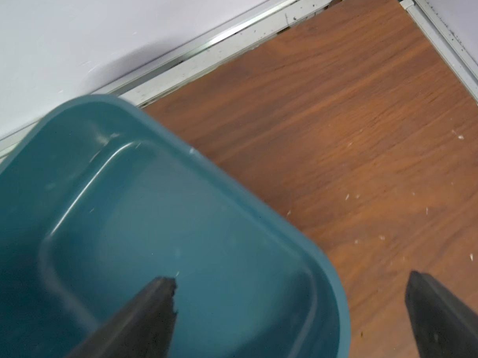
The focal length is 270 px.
how far forward along the gripper's pointing direction is the dark teal storage box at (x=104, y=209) relative to the finger tips -> Around 11.0 cm.
Is the gripper more to the left than the dark teal storage box is? -> No.
